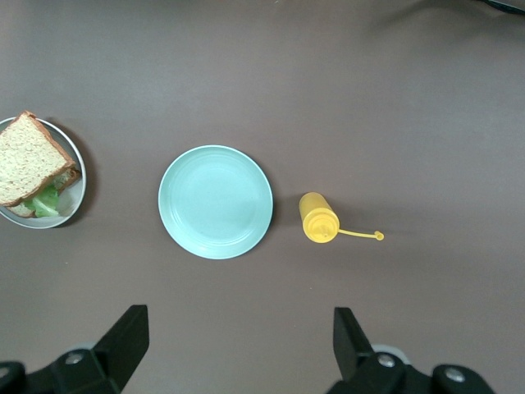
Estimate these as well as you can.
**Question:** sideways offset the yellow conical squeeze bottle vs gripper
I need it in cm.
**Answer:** 8.4 centimetres to the right

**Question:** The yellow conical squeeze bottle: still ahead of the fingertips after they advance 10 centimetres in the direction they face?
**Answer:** Yes

